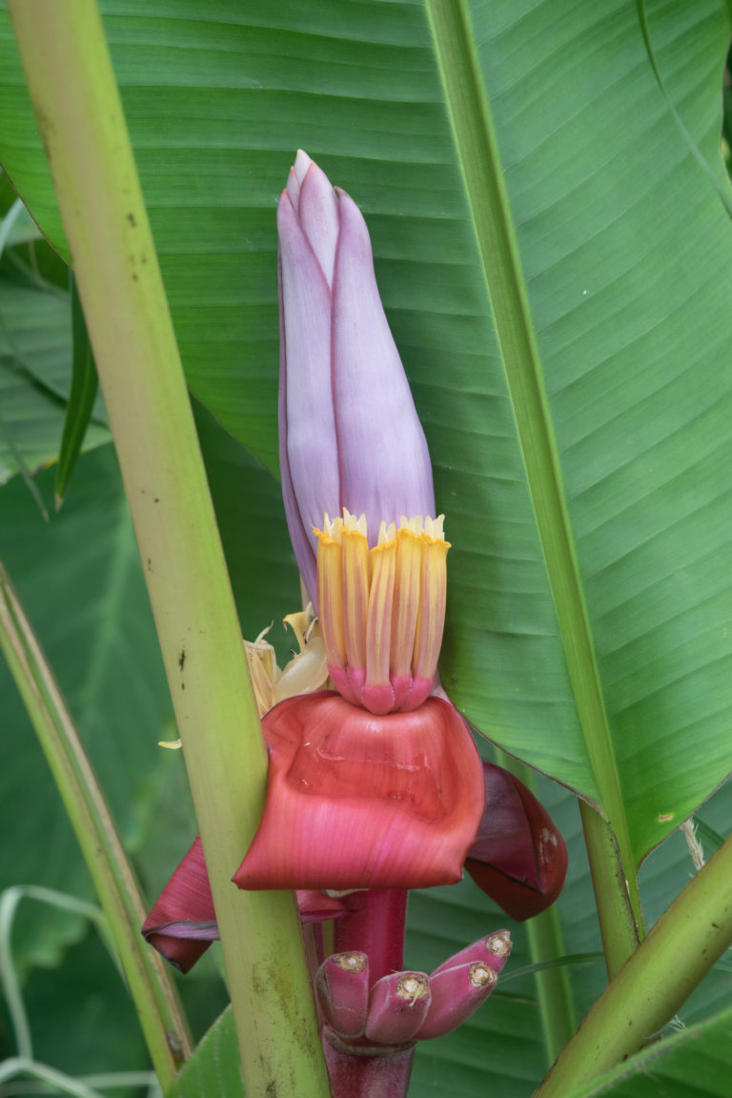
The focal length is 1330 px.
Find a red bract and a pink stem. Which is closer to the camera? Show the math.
Red bract: at (363, 797), depth ≈ 26.8 cm
Pink stem: at (375, 929), depth ≈ 31.0 cm
Compare the depths: 26.8 < 31.0
Closer: red bract
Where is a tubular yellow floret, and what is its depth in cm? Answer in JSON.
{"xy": [383, 608], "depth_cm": 29.6}
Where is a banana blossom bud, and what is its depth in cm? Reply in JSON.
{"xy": [340, 375], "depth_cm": 29.5}
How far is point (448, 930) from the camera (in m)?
0.431
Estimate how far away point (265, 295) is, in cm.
33.2
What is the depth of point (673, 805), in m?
0.326
